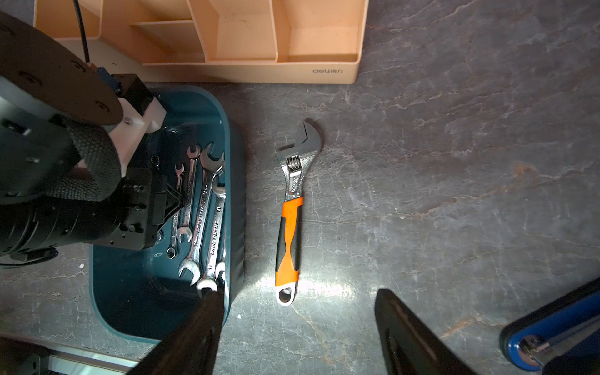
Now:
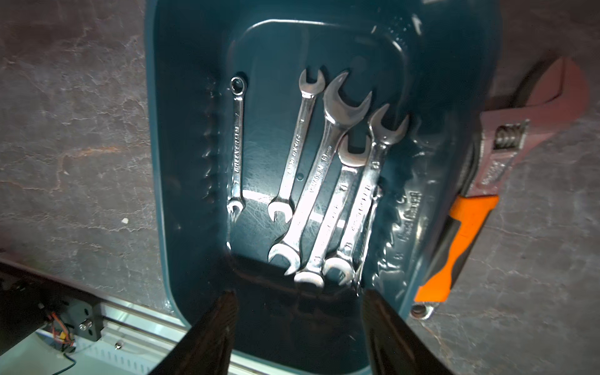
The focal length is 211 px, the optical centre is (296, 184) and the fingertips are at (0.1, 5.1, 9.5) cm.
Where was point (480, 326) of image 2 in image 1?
[334, 303]
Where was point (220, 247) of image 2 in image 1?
[145, 271]
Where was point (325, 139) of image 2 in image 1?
[204, 181]
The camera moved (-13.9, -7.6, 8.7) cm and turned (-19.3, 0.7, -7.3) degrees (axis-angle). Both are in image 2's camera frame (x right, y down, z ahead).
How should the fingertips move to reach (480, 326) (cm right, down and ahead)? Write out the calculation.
Same point in image 1: (334, 303)
Lens distortion: small
Corrected for the turn = (334, 303) rotated by (19.3, -0.7, 7.3) degrees = (318, 225)
Parallax in x = 318 - 480 = -162 px
Pixels from centre = 318 - 296 = 22 px
Depth = (focal length * move right - pixels from centre * move ahead) / parallax = (211 * (-13.9) - 22 * 8.7) / (-162) = (-2932.9 - 191.4) / (-162) = -3124.3 / (-162) = 19.3 cm
Right of the camera: about 16.9 cm
Down from the camera: about 12.1 cm
Offset = (right, down, depth) - fingertips = (16.9, 12.1, 19.3) - (0.1, 5.1, 9.5) = (16.8, 7.0, 9.8) cm
Between the fingers? no
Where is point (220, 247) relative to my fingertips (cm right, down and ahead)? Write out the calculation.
Same point in image 1: (145, 271)
Lens distortion: small
Corrected for the turn = (145, 271) rotated by (19.3, -0.7, 7.3) degrees = (146, 178)
Parallax in x = 146 - 220 = -74 px
Pixels from centre = 146 - 296 = -150 px
Depth = (focal length * move right - pixels from centre * move ahead) / parallax = (211 * (-13.9) - (-150) * 8.7) / (-74) = (-2932.9 - (-1305)) / (-74) = -1627.9 / (-74) = 22.0 cm
Right of the camera: about -8.0 cm
Down from the camera: about 6.0 cm
Offset = (right, down, depth) - fingertips = (-8.0, 6.0, 22.0) - (0.1, 5.1, 9.5) = (-8.1, 0.9, 12.5) cm
Between the fingers? no
